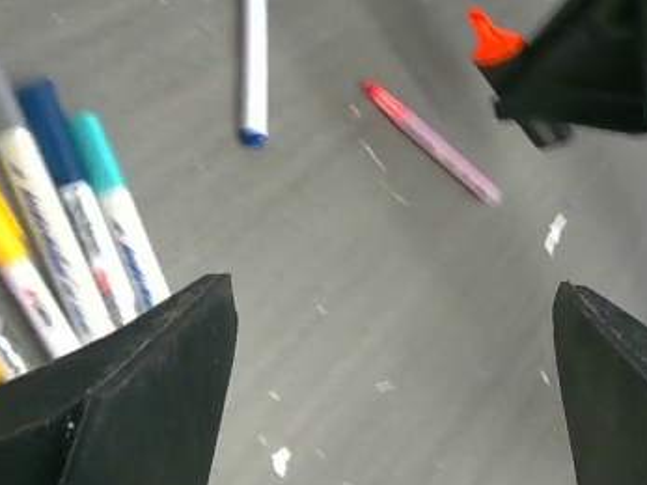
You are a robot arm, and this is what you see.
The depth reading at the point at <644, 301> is 50.4 cm.
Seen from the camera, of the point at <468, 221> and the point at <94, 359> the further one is the point at <468, 221>.
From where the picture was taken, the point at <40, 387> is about 9.3 cm away.
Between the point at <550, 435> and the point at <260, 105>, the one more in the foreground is the point at <260, 105>.
